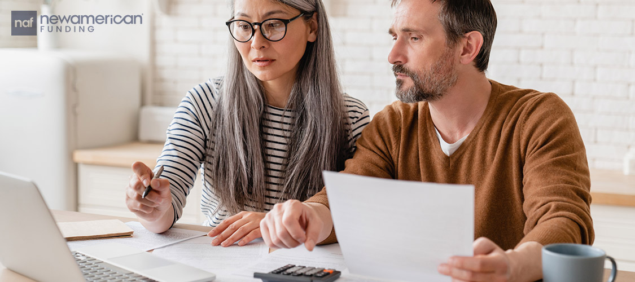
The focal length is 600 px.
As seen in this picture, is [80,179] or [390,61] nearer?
[390,61]

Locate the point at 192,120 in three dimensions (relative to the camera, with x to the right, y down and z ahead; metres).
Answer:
(-0.37, -0.06, 1.79)

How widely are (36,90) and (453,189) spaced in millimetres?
2686

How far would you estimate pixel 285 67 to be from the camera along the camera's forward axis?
1754 millimetres

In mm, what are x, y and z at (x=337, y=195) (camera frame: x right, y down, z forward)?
(34, 92, 1006)

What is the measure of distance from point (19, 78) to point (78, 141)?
423 millimetres

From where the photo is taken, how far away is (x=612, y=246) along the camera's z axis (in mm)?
2406

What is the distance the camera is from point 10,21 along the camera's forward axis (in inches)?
134

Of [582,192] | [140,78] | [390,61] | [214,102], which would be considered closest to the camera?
[582,192]

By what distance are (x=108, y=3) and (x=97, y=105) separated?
0.67 m

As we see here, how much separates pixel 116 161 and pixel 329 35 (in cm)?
159

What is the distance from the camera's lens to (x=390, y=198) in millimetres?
954

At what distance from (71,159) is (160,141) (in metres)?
0.48

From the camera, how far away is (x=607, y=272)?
1276 millimetres

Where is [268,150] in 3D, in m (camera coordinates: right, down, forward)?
(-0.15, 0.03, 1.86)

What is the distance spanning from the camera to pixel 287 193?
5.98 ft

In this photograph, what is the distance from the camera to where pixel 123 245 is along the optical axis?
1352 millimetres

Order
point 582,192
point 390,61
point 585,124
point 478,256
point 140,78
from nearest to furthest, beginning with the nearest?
point 478,256 → point 582,192 → point 390,61 → point 585,124 → point 140,78

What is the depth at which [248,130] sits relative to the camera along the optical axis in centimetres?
181

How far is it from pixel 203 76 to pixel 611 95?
2.11 m

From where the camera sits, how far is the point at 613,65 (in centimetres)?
279

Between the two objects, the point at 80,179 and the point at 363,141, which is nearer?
the point at 363,141
